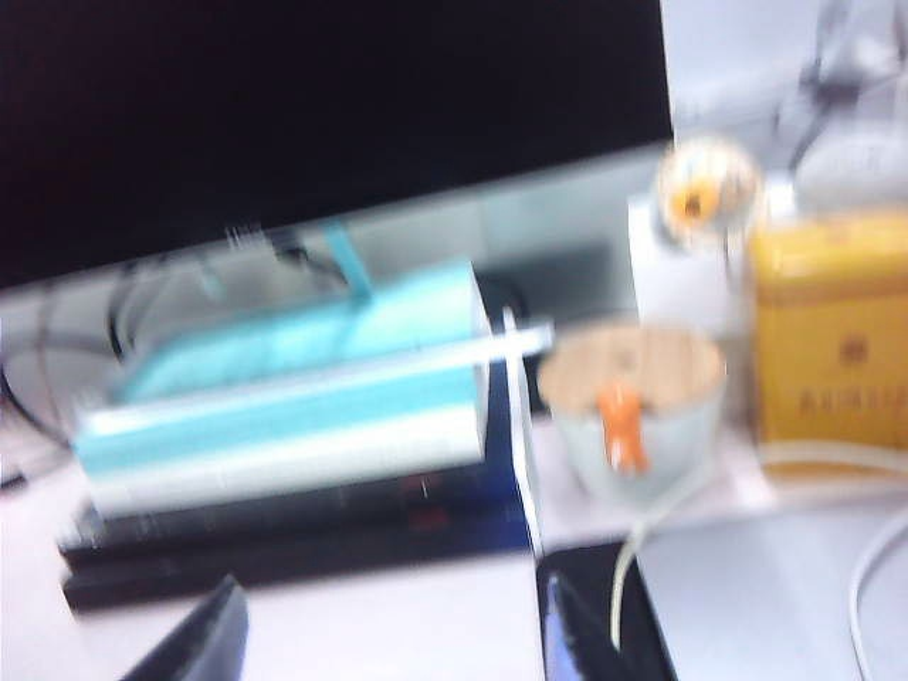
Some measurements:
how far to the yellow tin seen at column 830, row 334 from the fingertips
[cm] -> Around 31.0 cm, I'd say.
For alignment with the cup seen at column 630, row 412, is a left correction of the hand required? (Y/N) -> N
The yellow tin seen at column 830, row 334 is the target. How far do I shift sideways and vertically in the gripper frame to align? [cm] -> Move the gripper 19.3 cm to the right and 9.0 cm down.
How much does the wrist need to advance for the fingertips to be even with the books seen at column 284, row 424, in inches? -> 9.6 in more.
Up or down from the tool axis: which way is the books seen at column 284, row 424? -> For pointing at the books seen at column 284, row 424, the required vertical shift in the end effector's frame is down.
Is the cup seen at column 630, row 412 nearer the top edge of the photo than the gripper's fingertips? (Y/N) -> Y.
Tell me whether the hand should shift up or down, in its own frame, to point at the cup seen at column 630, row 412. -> In the gripper's own frame, the vertical direction toward the cup seen at column 630, row 412 is down.
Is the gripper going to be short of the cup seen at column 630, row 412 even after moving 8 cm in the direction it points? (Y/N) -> Y
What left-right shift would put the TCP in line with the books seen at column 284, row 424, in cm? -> I'd say 10.5 cm to the left.
